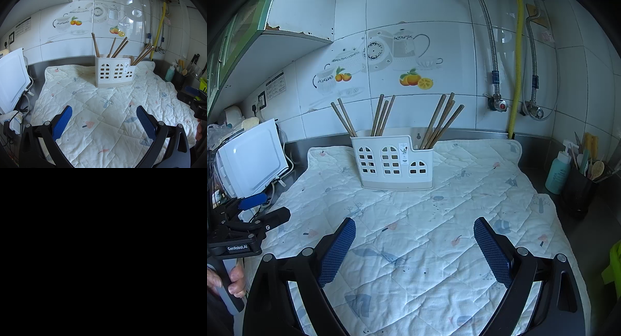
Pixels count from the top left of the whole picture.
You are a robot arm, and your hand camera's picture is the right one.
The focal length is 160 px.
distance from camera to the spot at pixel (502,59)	0.33 metres.
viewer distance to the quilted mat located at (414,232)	0.28 metres.
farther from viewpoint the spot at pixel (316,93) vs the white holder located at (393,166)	The spot at pixel (316,93).
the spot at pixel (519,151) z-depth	0.44 metres.
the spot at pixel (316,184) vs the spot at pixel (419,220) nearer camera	The spot at pixel (419,220).
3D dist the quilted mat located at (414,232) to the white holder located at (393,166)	0.16 metres.
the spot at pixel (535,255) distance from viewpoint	0.19 metres.
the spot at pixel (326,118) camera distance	0.50 metres.
